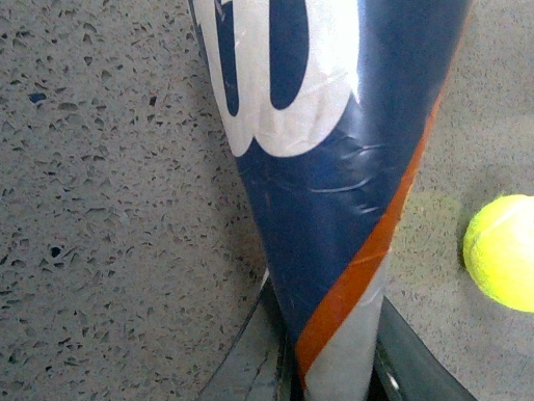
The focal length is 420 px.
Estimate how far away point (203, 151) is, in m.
0.140
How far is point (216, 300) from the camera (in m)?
0.142
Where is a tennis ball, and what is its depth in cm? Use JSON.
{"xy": [529, 250], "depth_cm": 21.7}
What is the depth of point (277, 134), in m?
0.063
